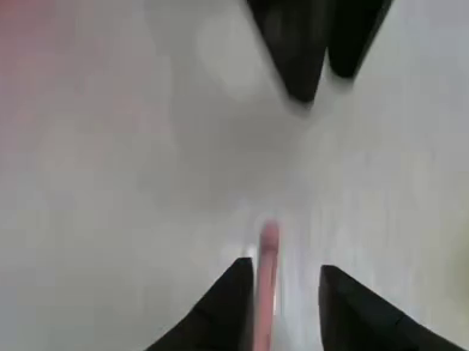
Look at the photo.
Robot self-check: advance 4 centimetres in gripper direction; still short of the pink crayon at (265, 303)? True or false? true
